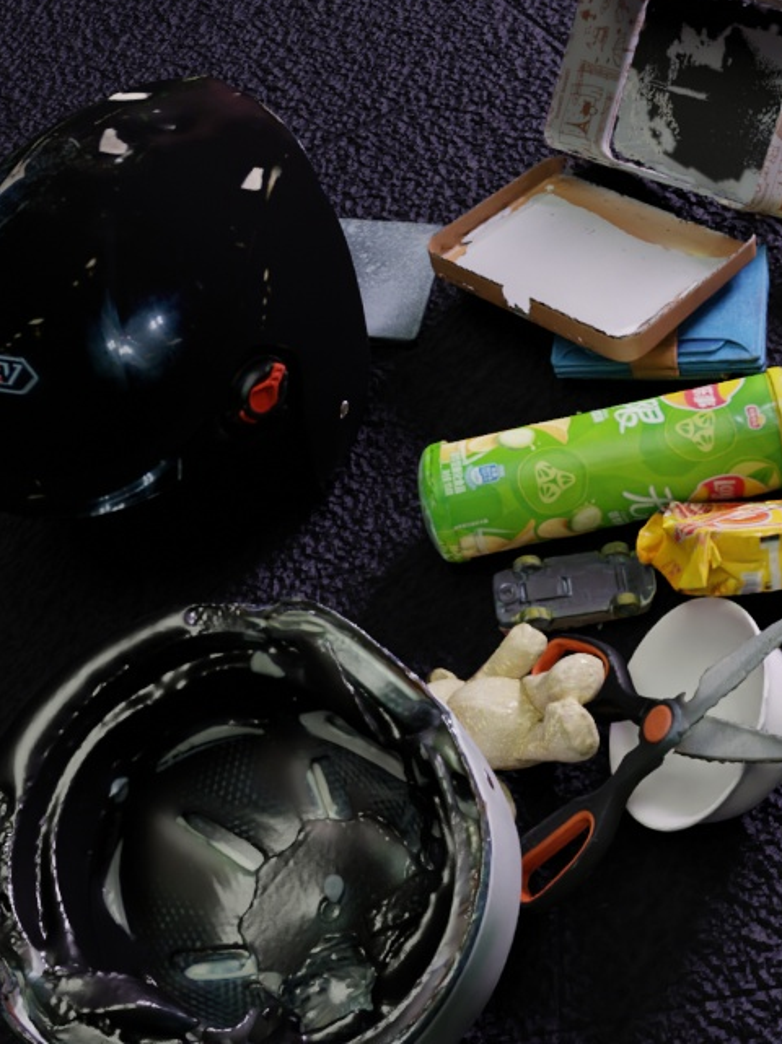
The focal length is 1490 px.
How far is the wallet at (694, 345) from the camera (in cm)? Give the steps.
Edges: (553, 373), (769, 271)
Real size ≈ 15.0 cm
Size in the image = √((769 − 553)² + (373 − 271)²) = 239 px
Distance = focal length × real size / size in the image = 1490 × 15.0 / 239 = 93.5 cm
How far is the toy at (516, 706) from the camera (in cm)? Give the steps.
Edges: (427, 684), (604, 684)
Real size ≈ 8.9 cm
Size in the image = 604 − 427 = 177 px
Distance = focal length × real size / size in the image = 1490 × 8.9 / 177 = 74.9 cm
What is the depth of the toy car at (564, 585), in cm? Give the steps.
Edges: (493, 601), (655, 575)
Real size ≈ 9.2 cm
Size in the image = √((655 − 493)² + (601 − 575)²) = 164 px
Distance = focal length × real size / size in the image = 1490 × 9.2 / 164 = 83.6 cm
